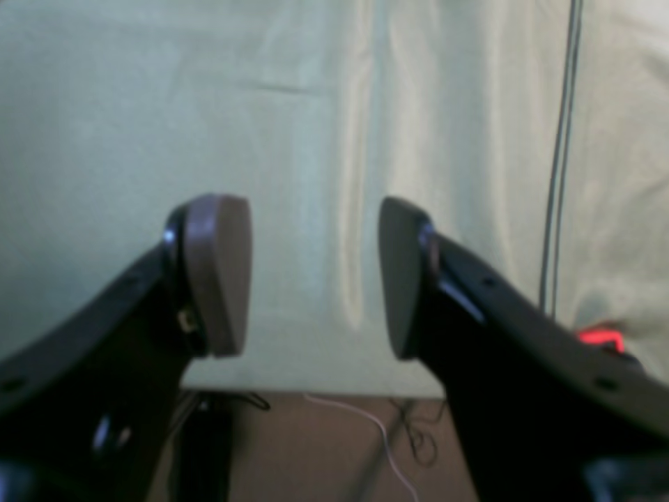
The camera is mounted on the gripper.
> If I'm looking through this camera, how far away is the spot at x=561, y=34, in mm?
Close to 252 mm.
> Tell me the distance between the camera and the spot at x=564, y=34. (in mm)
252 mm or so.
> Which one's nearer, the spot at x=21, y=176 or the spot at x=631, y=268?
Pretty sure it's the spot at x=21, y=176.
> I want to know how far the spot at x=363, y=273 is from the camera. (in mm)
It's 226 mm away.
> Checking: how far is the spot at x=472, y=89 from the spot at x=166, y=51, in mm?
Estimated: 186 mm.
